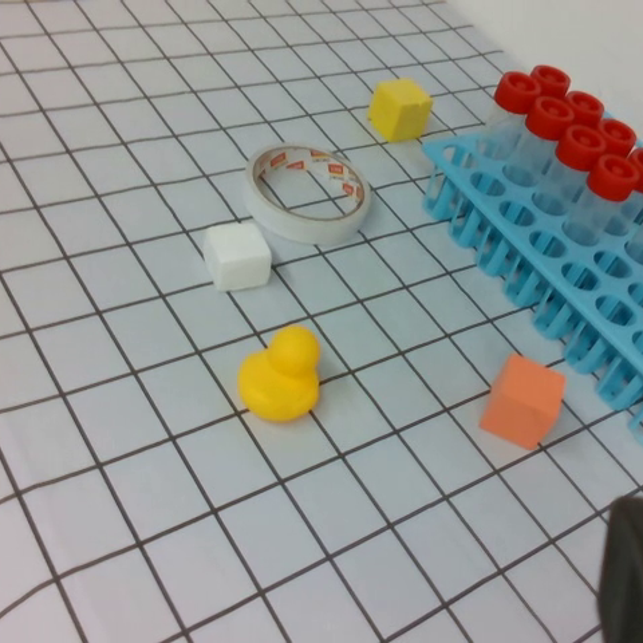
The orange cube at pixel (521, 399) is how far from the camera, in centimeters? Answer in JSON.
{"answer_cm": 46.2}

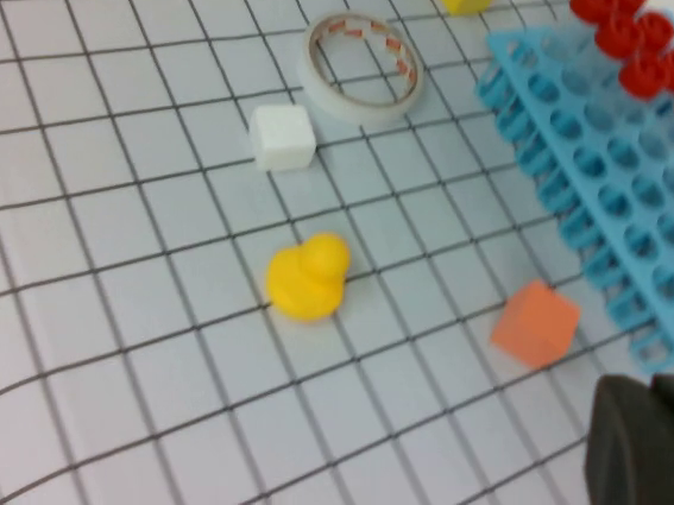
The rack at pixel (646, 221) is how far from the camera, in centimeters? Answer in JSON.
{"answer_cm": 48.1}

